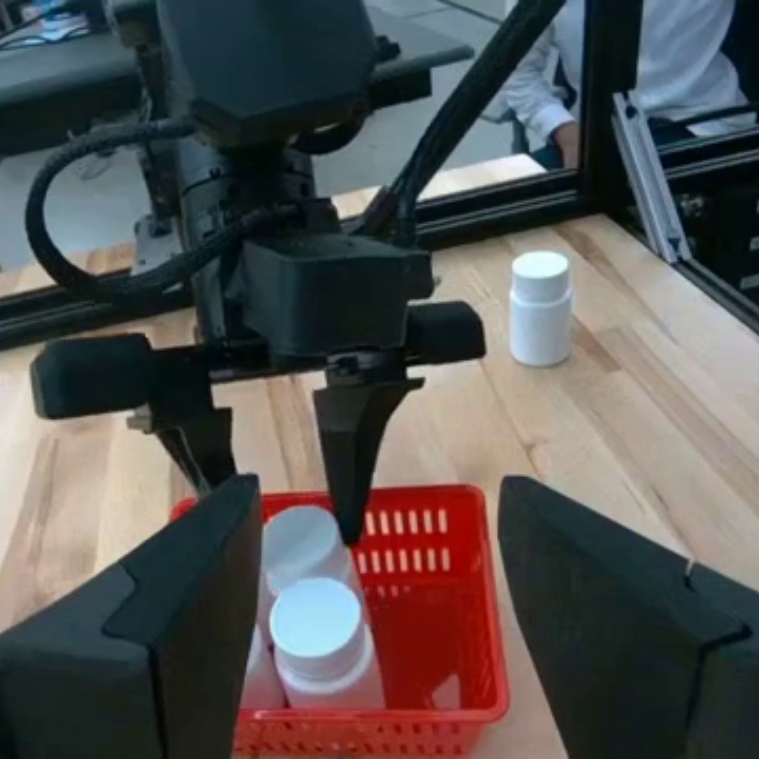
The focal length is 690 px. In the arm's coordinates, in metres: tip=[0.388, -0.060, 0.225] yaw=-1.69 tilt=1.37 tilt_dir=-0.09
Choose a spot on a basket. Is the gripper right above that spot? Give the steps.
Basket: pixel (452, 635)
Where the gripper would land: below the picture
Error right in the picture ≈ 0.023 m
Error up in the picture ≈ 0.151 m
Picture right, in the arm's axes = (cos(yaw), sin(yaw)) = (cos(-1.69), sin(-1.69)) = (-0.119, -0.993)
Picture up, in the arm's axes = (-sin(yaw), cos(yaw)) = (0.993, -0.119)
Move = error right · picture right + error up · picture up = 0.023 · (-0.119, -0.993) + 0.151 · (0.993, -0.119) = (0.147, -0.041) m
New position = tip + move = (0.388, -0.060) + (0.147, -0.041) = (0.535, -0.101) m
Length of the move = √(0.147² + (-0.041)²) = 0.153 m
Lined up (within 0.02 m)? 0.153 ≥ 0.02, so no
